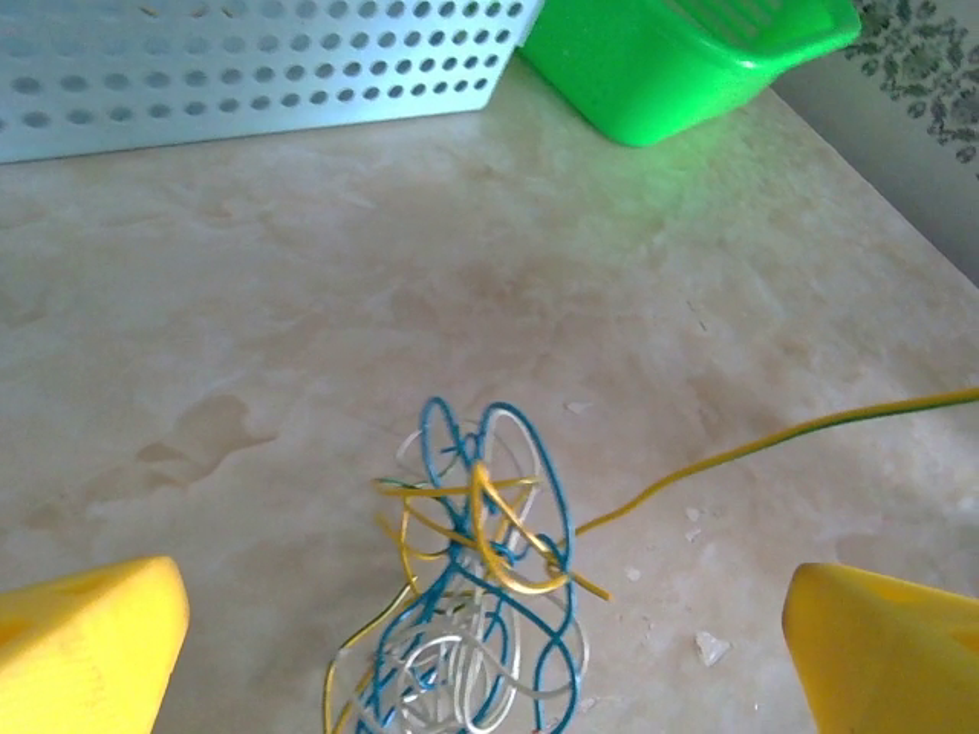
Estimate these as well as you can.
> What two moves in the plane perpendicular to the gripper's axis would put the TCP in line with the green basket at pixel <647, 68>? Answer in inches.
3.8 inches to the right, then 3.1 inches up
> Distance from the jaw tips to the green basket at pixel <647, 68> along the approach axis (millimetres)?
324 millimetres
